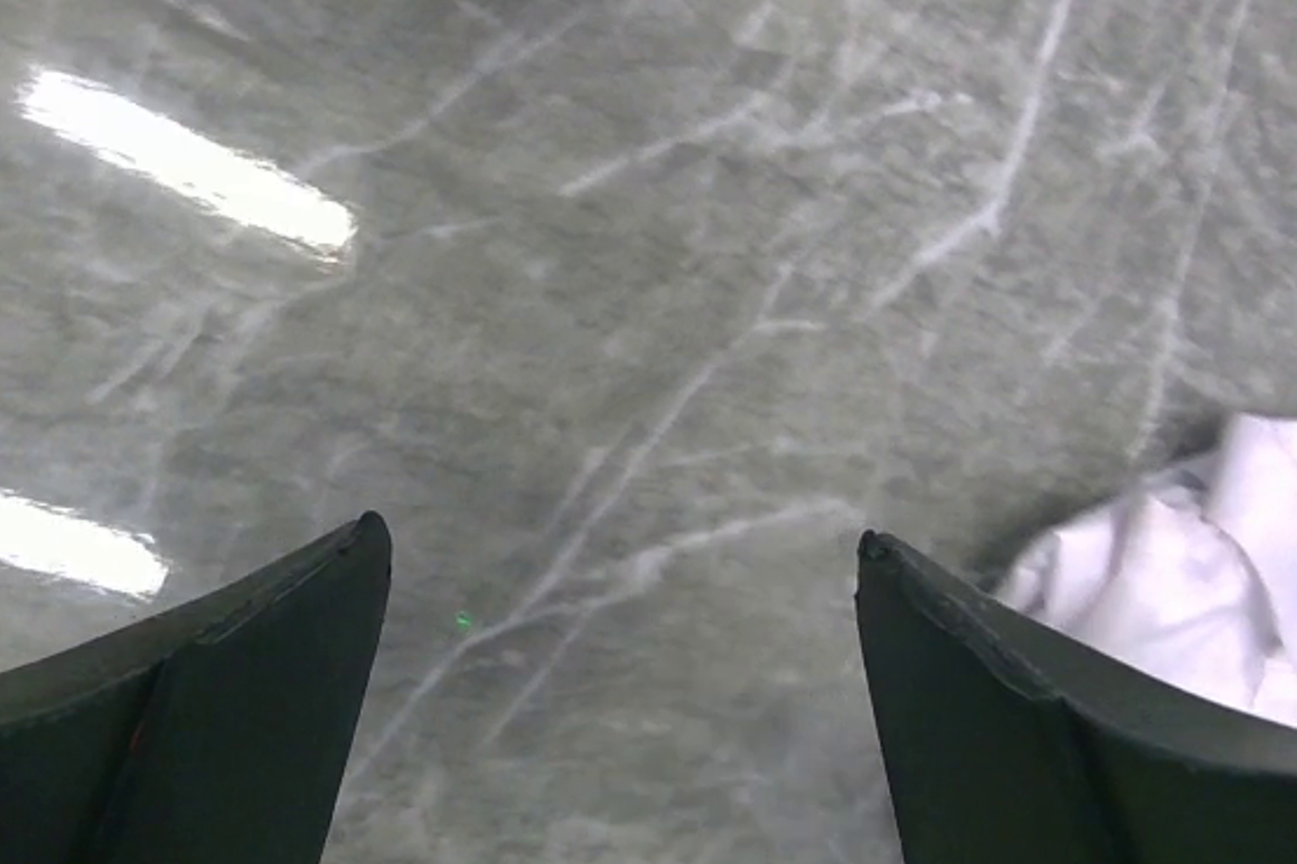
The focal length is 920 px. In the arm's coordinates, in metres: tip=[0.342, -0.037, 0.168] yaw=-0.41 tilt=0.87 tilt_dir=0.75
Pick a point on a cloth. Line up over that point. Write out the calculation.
Cloth: at (1246, 577)
Where the gripper would land: (431, 441)
Error right in the image ≈ 0.308 m
Error up in the image ≈ -0.058 m
Image right, in the arm's axes = (cos(yaw), sin(yaw)) = (cos(-0.41), sin(-0.41)) = (0.917, -0.399)
Image up, in the arm's axes = (-sin(yaw), cos(yaw)) = (0.399, 0.917)
Move = error right × image right + error up × image up = 0.308 × (0.917, -0.399) + (-0.058) × (0.399, 0.917) = (0.259, -0.176) m
New position = tip + move = (0.342, -0.037) + (0.259, -0.176) = (0.601, -0.213) m
Length of the move = √(0.259² + (-0.176)²) = 0.313 m
Lined up already (within 0.02 m)? 0.313 ≥ 0.02, so no
